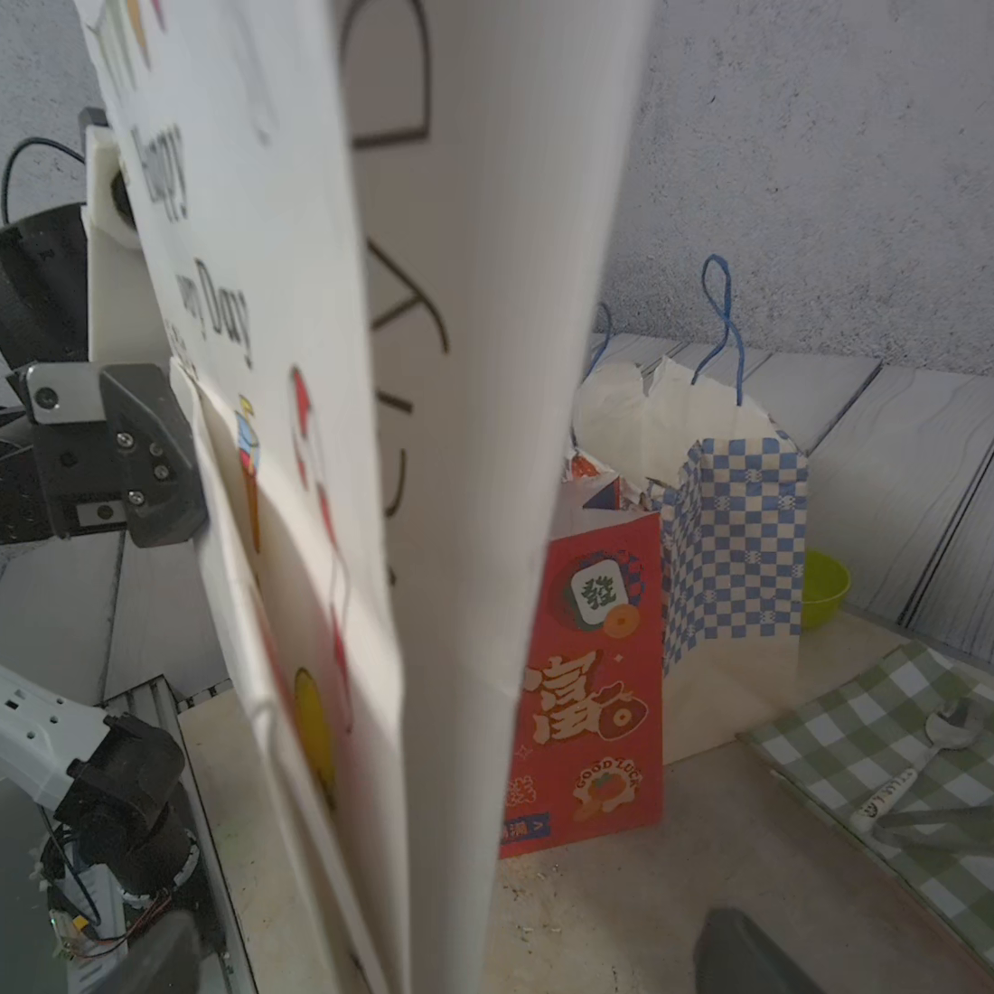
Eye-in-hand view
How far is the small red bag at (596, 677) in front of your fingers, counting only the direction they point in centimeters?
Approx. 30 centimeters
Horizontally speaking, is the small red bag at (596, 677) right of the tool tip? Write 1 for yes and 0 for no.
1
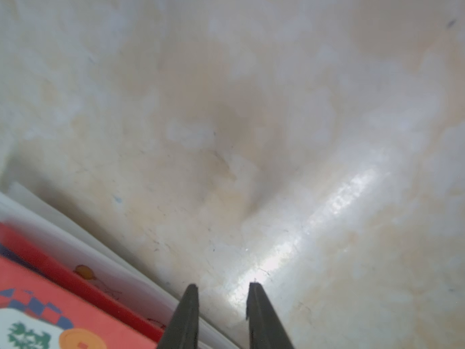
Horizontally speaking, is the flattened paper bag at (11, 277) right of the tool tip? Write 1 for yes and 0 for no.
0
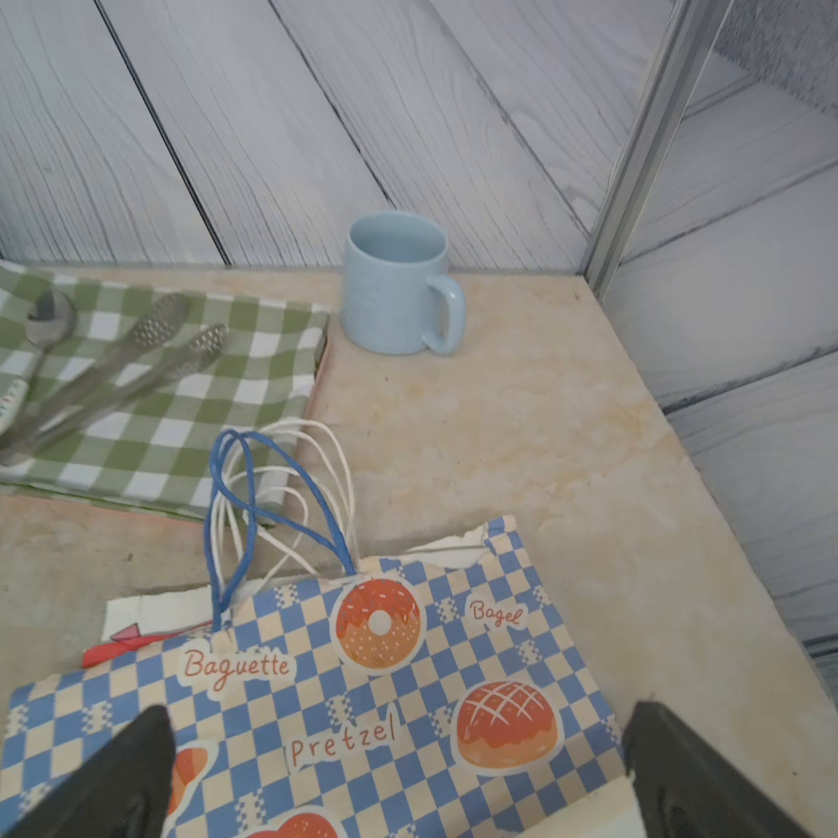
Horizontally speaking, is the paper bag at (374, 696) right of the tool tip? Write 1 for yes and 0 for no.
0
